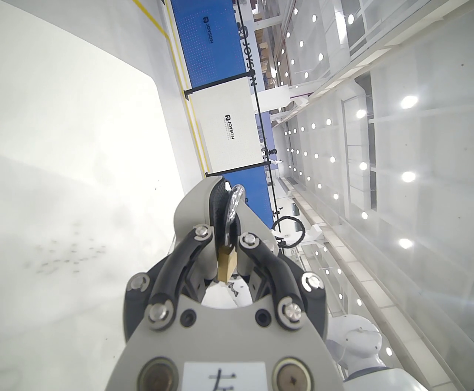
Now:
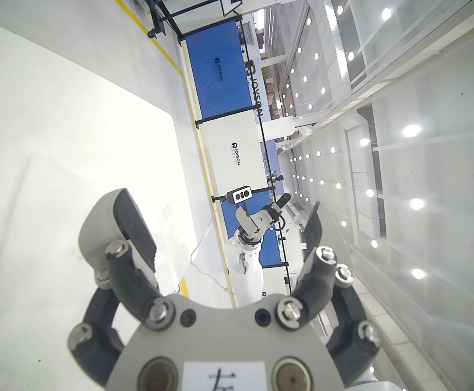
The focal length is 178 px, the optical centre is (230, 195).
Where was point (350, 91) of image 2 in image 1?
[348, 58]
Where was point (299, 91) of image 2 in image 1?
[295, 58]
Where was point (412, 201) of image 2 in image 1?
[404, 174]
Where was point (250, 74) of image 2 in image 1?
[243, 37]
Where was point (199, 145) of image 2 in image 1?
[190, 118]
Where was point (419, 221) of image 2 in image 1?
[409, 193]
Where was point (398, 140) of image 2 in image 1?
[395, 112]
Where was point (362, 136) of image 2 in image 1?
[359, 107]
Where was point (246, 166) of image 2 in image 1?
[240, 141]
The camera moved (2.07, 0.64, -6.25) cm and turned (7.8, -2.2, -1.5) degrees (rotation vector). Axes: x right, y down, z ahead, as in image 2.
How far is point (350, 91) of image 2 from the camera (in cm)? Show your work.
Same point in image 1: (348, 58)
Lens distortion: too large to triangulate
Estimated depth ≈ 432.5 cm
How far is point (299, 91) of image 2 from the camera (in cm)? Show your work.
Same point in image 1: (295, 58)
Lens distortion: too large to triangulate
Estimated depth ≈ 662.1 cm
